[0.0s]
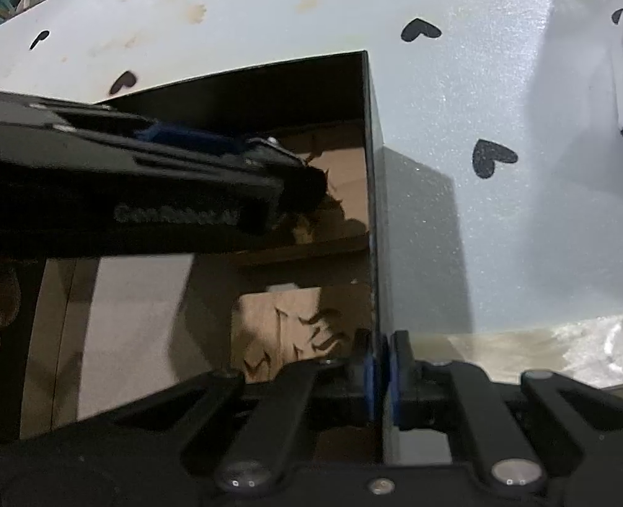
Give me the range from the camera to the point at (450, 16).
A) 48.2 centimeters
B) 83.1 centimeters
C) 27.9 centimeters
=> C)
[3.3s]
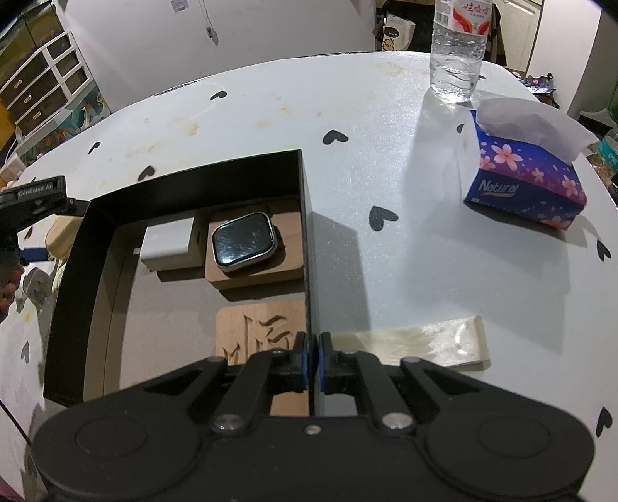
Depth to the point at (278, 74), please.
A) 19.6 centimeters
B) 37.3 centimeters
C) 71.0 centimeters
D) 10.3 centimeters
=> B)
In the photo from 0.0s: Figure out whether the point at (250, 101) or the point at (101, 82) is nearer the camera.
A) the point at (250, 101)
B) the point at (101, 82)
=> A)
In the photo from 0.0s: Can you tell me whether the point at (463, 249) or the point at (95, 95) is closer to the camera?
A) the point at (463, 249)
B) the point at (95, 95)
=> A)
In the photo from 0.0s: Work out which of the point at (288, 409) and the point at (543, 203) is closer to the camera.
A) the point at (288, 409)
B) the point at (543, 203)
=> A)
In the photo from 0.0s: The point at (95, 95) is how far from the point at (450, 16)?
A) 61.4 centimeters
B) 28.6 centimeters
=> B)
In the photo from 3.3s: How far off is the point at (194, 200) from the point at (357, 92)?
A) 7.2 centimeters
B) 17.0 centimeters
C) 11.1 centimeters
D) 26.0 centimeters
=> D)
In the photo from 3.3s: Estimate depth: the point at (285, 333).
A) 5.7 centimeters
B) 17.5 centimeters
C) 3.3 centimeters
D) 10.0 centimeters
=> B)
